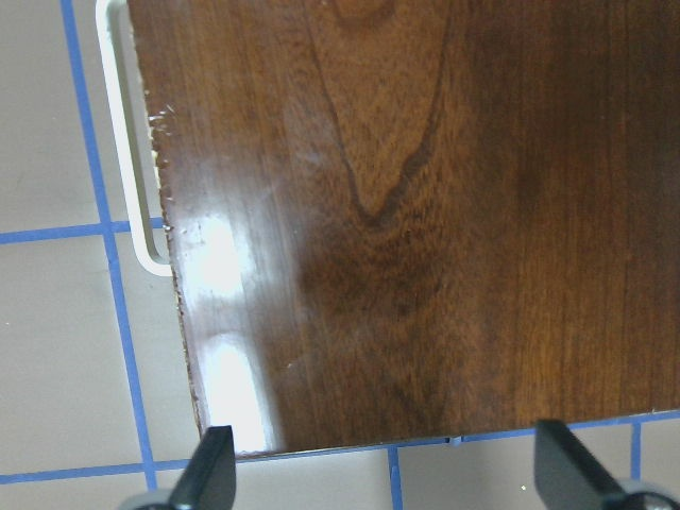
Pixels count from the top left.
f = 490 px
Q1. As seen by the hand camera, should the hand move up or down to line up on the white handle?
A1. up

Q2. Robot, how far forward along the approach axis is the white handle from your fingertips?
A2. approximately 0.137 m

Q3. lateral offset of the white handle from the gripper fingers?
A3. 0.128 m left

